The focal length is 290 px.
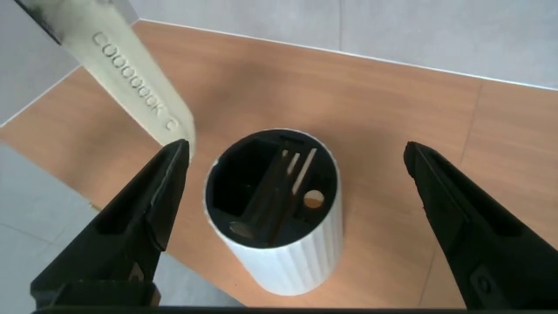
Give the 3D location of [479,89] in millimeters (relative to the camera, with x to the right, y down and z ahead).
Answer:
(406, -134, 570)

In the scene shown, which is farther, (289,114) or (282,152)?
(289,114)

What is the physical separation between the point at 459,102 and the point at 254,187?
0.479m

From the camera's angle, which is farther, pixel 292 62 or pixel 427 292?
pixel 292 62

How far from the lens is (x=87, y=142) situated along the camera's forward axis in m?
0.751

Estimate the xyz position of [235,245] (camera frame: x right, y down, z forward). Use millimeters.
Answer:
(-41, 88, 280)

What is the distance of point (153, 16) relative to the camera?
1.007 metres

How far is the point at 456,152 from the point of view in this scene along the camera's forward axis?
1.711 ft

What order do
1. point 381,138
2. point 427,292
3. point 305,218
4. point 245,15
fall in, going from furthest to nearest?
point 245,15 > point 381,138 > point 427,292 > point 305,218

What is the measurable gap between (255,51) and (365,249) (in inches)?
24.25

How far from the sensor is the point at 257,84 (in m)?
0.750

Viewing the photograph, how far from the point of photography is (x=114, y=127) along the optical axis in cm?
76.4

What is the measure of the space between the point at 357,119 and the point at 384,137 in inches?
2.82

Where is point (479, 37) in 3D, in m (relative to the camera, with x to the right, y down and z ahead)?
(0.370, -0.218, 0.520)

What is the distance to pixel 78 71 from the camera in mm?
950

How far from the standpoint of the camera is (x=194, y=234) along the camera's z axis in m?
0.514

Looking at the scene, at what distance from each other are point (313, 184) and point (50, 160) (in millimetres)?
771

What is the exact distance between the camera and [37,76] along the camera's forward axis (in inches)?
33.63

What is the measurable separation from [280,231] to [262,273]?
0.316 feet

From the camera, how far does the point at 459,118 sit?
0.551 metres

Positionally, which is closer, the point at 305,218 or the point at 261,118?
the point at 305,218

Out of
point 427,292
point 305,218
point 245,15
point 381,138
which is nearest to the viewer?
point 305,218

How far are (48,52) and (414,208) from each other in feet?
3.509
